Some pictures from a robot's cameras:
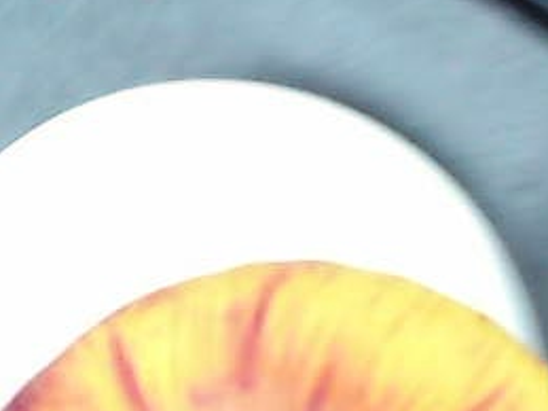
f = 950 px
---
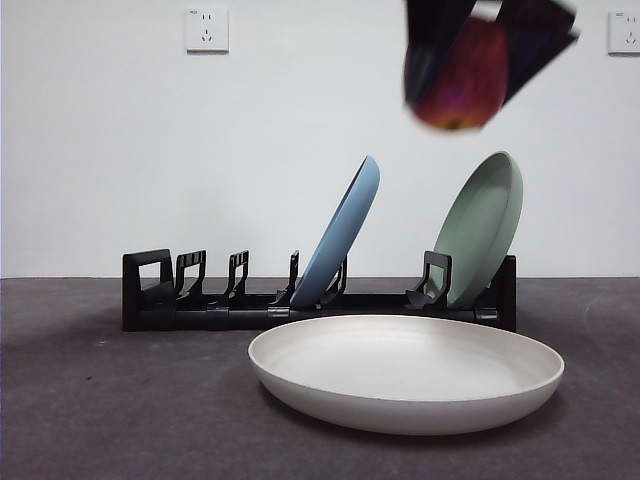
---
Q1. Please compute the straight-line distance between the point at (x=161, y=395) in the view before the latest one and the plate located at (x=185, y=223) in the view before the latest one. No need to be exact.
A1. 230 mm.

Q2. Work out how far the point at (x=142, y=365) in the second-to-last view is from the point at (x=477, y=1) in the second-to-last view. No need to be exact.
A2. 265 mm.

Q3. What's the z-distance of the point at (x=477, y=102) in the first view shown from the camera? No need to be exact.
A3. 323 mm.

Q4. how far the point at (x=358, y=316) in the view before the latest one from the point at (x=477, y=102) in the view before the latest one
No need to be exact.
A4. 243 mm.

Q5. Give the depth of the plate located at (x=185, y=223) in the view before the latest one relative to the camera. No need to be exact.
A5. 316 mm.

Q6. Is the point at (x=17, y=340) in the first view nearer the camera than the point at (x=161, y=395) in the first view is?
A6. No.

